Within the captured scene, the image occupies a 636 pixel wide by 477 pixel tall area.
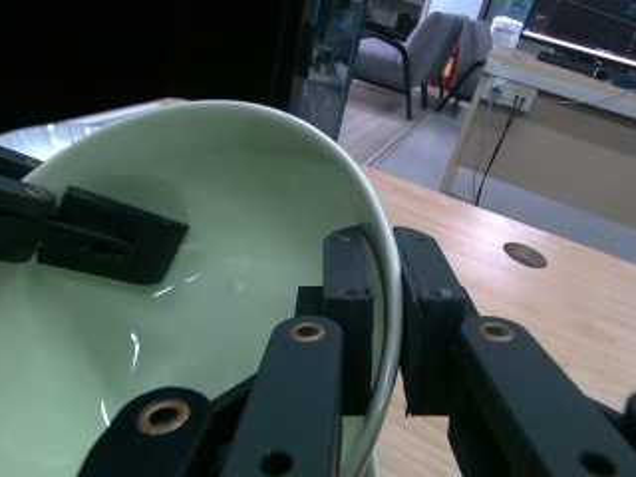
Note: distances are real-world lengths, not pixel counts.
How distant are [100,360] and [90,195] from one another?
0.06 metres

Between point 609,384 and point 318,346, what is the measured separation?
35.6 centimetres

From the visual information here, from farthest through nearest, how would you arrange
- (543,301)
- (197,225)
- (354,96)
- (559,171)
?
(354,96)
(559,171)
(543,301)
(197,225)

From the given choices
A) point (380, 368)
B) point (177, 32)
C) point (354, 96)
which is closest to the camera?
point (380, 368)

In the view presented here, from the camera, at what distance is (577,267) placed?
1.541ft

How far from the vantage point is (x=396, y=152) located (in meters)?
2.64

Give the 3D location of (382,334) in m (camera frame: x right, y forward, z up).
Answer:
(0.013, 0.085, -0.019)

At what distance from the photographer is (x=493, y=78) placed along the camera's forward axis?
1434mm

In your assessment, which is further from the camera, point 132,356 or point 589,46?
point 589,46

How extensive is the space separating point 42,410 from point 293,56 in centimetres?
142.6

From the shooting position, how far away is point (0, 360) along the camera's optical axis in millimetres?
113

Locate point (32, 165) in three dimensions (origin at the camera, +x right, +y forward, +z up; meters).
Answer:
(-0.094, 0.147, 0.024)

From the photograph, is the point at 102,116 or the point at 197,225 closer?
the point at 197,225

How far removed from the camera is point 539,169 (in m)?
1.51

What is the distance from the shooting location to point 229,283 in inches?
6.07

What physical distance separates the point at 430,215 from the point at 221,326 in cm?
39.3

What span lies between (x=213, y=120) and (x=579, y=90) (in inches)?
61.84

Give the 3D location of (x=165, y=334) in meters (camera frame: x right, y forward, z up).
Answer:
(-0.052, 0.151, -0.033)

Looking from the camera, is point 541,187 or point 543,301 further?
point 541,187

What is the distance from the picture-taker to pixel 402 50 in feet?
10.07

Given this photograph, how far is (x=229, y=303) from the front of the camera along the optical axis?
0.505 feet

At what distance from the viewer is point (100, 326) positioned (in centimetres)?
14.0

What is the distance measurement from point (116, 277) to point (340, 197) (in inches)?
2.62
